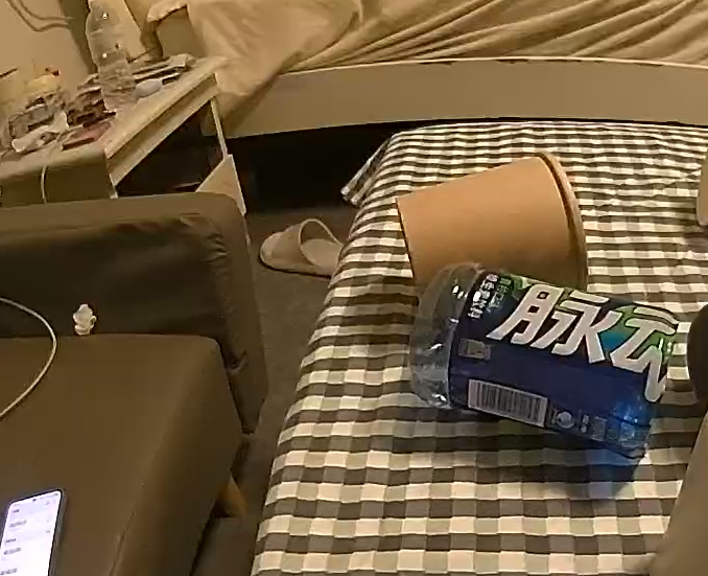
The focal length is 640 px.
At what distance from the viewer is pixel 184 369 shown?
71.6cm

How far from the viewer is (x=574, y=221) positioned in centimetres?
30.6

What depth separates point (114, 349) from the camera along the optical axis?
760mm

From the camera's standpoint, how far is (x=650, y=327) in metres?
0.235

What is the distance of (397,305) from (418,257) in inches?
2.65

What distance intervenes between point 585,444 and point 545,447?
1.9cm

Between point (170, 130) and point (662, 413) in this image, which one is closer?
point (662, 413)

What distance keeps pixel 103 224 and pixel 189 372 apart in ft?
0.711

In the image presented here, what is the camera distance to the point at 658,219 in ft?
1.390

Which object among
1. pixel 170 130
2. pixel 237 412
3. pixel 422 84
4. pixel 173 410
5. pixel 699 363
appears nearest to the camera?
pixel 699 363

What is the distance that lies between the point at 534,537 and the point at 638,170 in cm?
35.9

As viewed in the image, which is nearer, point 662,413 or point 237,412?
point 662,413

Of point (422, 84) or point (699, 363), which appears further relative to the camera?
point (422, 84)

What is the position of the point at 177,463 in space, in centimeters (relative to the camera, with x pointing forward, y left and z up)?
(64.7, 19.2, -17.6)

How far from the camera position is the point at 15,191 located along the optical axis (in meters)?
0.978

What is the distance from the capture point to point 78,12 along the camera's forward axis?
134.2 centimetres

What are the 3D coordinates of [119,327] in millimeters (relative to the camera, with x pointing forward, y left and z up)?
(803, 308, -40)

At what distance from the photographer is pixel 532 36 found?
122.5 centimetres

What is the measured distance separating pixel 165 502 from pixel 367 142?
1290 millimetres

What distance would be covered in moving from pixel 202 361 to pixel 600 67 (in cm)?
98.1

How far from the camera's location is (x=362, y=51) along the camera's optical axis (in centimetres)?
132.2

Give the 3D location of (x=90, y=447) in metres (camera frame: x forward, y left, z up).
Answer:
(0.627, 0.285, -0.153)

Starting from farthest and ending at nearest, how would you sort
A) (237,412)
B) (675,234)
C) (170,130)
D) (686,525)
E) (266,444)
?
1. (170,130)
2. (266,444)
3. (237,412)
4. (675,234)
5. (686,525)
